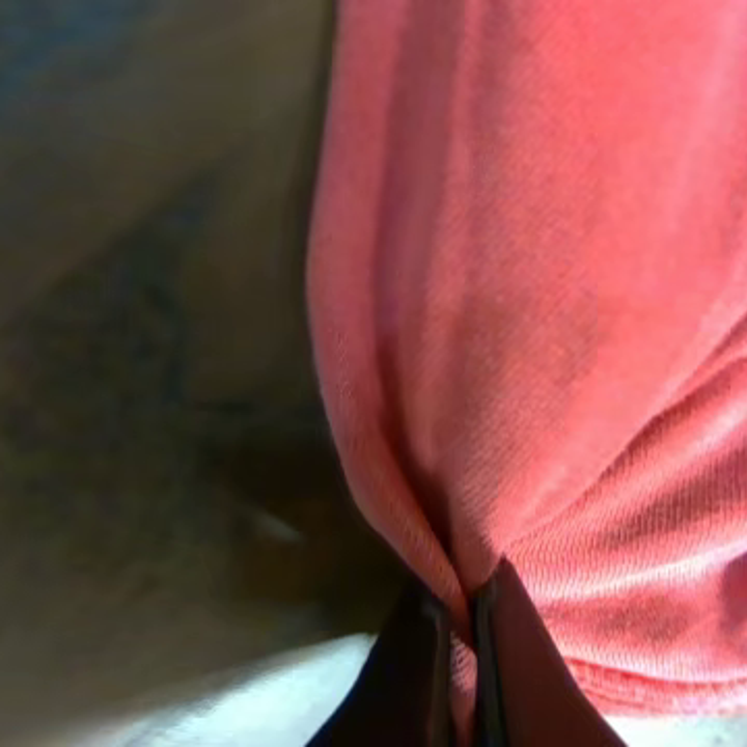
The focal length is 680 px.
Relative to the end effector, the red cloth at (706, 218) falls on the right.
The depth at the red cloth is ten centimetres.
